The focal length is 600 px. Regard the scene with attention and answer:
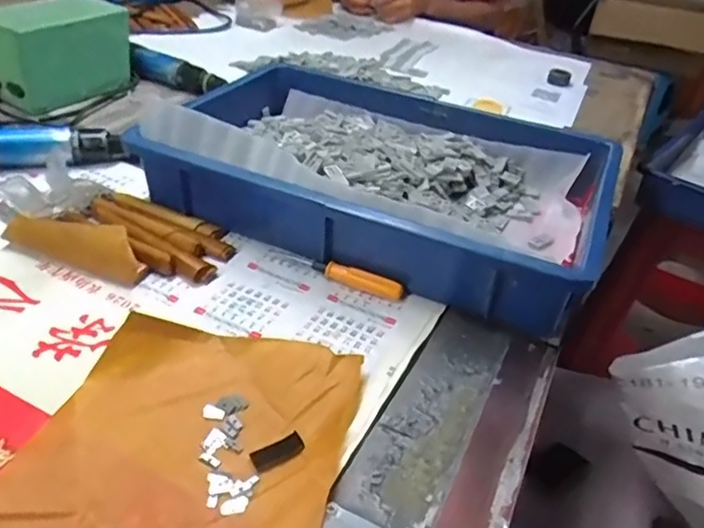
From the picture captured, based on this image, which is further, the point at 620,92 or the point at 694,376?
the point at 620,92

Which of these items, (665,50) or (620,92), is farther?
(665,50)

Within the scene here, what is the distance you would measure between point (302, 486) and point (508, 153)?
1.540 ft

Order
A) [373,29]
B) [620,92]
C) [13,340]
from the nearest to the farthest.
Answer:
[13,340], [620,92], [373,29]

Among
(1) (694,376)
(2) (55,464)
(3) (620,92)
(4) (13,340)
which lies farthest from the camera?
(3) (620,92)

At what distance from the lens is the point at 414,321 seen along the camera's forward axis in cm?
48.6

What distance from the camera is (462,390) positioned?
0.43m

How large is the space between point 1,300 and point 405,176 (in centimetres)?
36.2

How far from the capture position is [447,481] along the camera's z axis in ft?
1.20

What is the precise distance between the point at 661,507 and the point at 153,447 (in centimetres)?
93.7

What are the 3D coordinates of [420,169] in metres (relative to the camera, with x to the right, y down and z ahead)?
(0.070, -0.097, 0.609)

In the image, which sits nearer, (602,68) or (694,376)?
(694,376)

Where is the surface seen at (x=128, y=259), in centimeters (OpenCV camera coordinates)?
(-18.2, -0.4, 49.1)

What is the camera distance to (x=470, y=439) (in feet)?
1.29

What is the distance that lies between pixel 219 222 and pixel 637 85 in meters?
0.89

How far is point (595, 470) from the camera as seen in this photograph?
1.03 m

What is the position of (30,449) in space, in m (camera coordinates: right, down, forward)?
(-0.186, 0.107, 0.351)

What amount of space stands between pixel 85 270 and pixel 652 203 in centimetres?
88.3

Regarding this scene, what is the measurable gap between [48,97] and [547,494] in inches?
36.79

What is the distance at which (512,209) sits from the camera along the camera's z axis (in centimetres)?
63.5

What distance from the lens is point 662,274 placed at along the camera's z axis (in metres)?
1.43

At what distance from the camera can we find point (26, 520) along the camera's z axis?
1.045ft

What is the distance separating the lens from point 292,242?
0.54 m
